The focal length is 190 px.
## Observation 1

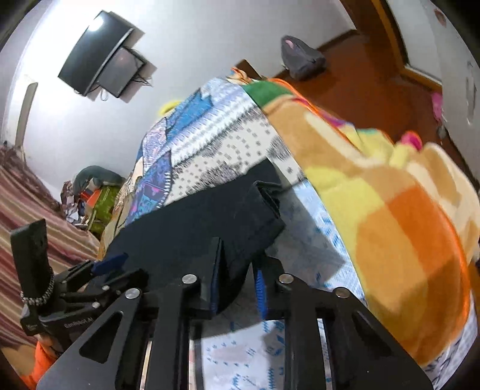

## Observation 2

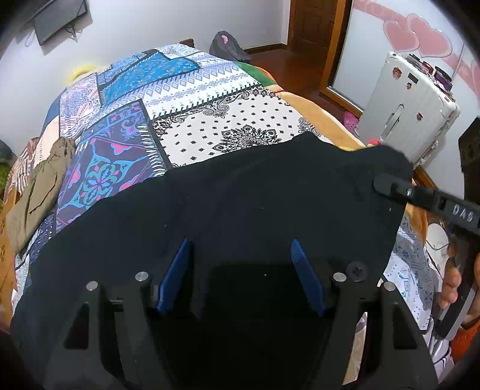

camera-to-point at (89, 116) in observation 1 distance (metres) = 1.228
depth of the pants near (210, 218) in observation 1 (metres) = 0.204
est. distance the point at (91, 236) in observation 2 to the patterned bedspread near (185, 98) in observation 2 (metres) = 0.274
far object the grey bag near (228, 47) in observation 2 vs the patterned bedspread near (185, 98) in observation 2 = grey bag
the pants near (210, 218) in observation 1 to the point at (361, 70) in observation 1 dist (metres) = 1.517
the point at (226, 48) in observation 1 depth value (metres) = 1.184
